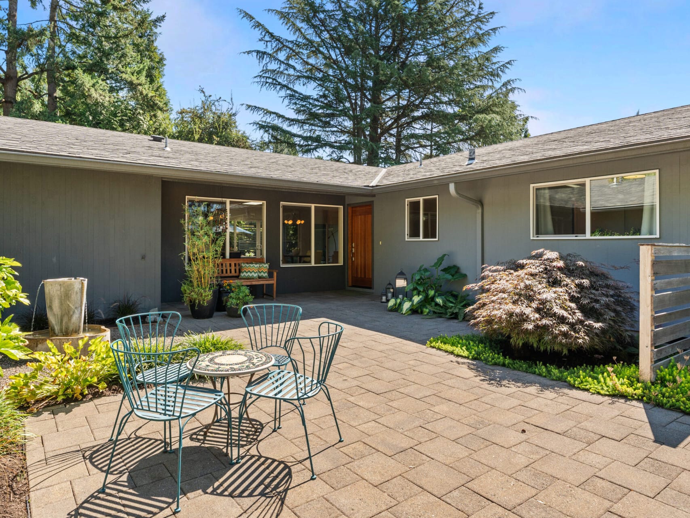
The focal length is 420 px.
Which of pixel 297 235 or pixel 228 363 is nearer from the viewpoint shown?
pixel 228 363

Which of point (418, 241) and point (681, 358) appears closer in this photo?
point (681, 358)

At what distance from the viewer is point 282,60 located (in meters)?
18.7

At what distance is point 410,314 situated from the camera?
25.1 ft

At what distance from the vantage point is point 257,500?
2133 millimetres

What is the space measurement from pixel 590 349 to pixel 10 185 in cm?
792

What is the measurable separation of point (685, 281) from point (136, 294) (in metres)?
7.52

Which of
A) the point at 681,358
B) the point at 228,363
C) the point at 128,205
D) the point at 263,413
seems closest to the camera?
the point at 228,363

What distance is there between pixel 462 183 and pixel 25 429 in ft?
23.4

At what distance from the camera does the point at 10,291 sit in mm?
2908

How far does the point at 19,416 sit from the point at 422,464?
2.69 meters

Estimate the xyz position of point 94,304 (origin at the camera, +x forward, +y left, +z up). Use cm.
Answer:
(673, 401, -72)

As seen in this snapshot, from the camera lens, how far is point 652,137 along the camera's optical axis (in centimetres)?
502

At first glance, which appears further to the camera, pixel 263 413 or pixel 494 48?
pixel 494 48

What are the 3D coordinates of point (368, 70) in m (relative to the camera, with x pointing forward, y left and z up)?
(17.95, -1.01, 8.05)

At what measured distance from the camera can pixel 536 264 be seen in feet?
16.8

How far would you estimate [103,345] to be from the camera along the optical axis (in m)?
3.82

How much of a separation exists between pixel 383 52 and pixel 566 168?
14.6m

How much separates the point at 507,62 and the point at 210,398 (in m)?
20.4

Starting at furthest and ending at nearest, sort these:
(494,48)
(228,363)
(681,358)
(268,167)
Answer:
(494,48)
(268,167)
(681,358)
(228,363)

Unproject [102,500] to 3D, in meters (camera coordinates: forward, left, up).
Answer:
(2.11, 1.22, -1.21)

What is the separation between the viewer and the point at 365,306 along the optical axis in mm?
8422

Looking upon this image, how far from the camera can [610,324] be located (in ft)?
14.4
